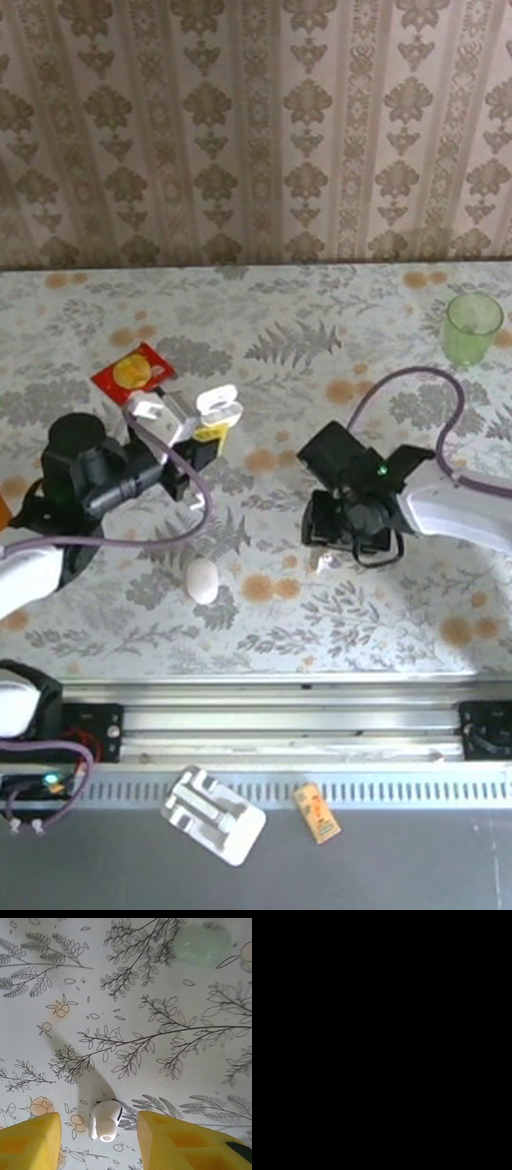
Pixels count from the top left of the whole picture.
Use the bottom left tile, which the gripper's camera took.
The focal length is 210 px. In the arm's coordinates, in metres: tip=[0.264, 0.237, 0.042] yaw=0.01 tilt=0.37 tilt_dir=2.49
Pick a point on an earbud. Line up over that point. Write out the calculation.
Earbud: at (103, 1120)
Going straight down, the gripper lands at: (114, 1091)
Gap right in the picture ≈ 0.000 m
Gap up in the picture ≈ -0.006 m
Picture right, in the arm's axes = (cos(yaw), sin(yaw)) = (cos(0.01), sin(0.01)) = (1.000, 0.010)
Picture up, in the arm's axes = (-sin(yaw), cos(yaw)) = (-0.010, 1.000)
Move = gap right × picture right + gap up × picture up = 0.000 × (1.000, 0.010) + (-0.006) × (-0.010, 1.000) = (0.000, -0.006) m
Target = tip + move = (0.264, 0.237) + (0.000, -0.006) = (0.264, 0.231) m
Length of the move = √(0.000² + (-0.006)²) = 0.006 m
Already lined up (within 0.02 m)? 0.006 < 0.02, so yes
